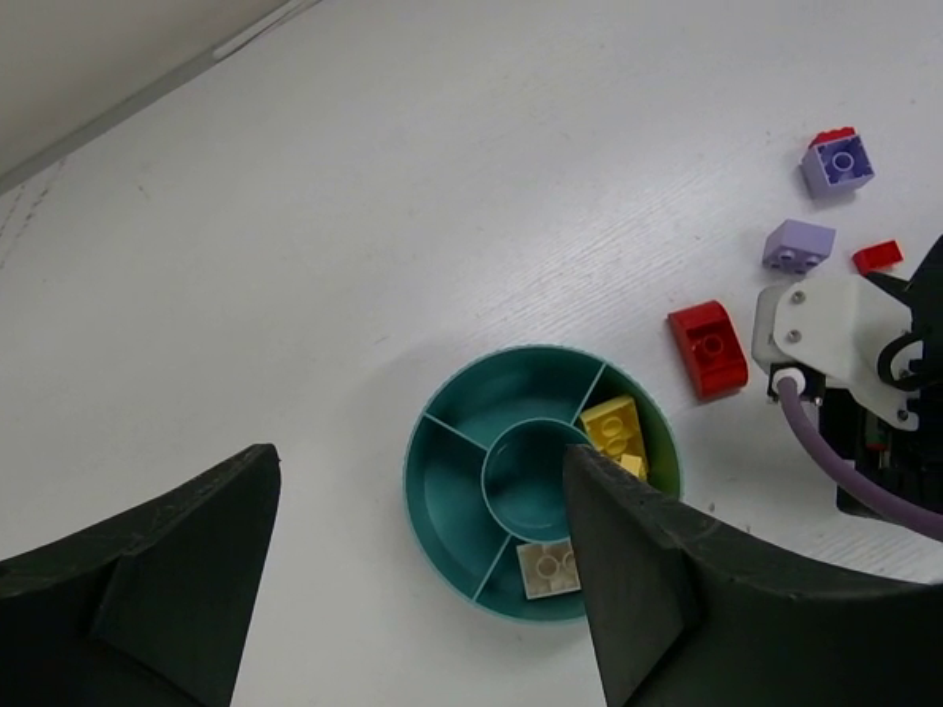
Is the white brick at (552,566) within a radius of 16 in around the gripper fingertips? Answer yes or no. yes
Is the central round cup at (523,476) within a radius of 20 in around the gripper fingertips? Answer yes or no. yes
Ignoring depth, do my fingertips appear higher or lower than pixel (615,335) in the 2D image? lower
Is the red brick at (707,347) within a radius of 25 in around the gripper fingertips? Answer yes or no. yes
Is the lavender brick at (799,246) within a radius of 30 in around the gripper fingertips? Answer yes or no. yes
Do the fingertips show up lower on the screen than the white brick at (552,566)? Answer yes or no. no
